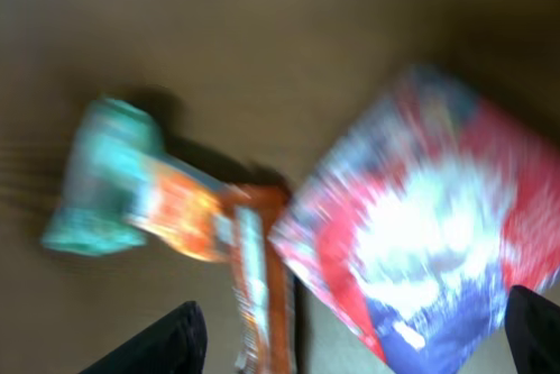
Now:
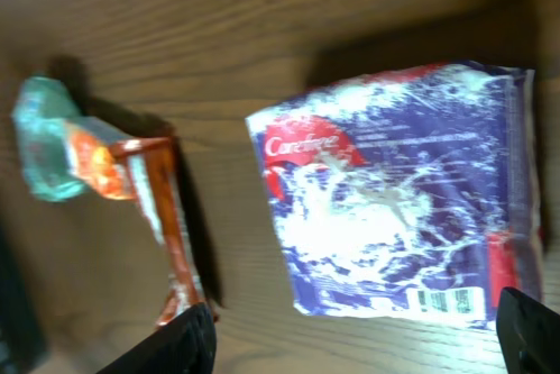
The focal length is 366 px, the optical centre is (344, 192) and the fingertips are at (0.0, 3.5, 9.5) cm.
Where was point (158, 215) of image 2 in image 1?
[266, 283]
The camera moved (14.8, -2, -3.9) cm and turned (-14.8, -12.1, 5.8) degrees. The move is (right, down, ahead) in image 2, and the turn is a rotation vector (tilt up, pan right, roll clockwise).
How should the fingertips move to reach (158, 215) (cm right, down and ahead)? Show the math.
Match in image 1: (266, 283)
Lens distortion: small
Corrected for the turn = (266, 283) rotated by (14.8, 12.1, -5.8) degrees = (350, 189)
Shift in x = 350 - 158 = 192 px
Pixels from centre = 350 - 344 = 6 px
Depth = (focal length × move right - pixels from centre × move ahead) / shift = (366 × 14.8 - 6 × (-3.9)) / 192 = (5416.8 - (-23.4)) / 192 = 5440.2 / 192 = 28.3 cm
Right of the camera = (x - centre x) × depth / focal length = (158 - 344) × 28.3 / 366 = -14.4 cm
Down from the camera = (y - centre y) × depth / focal length = (215 - 192) × 28.3 / 366 = 1.8 cm
Offset = (right, down, depth) - fingertips = (-14.4, 1.8, 28.3) - (0.0, 3.5, 9.5) = (-14.4, -1.7, 18.8) cm
If I closed now, would that point be between the fingertips? no
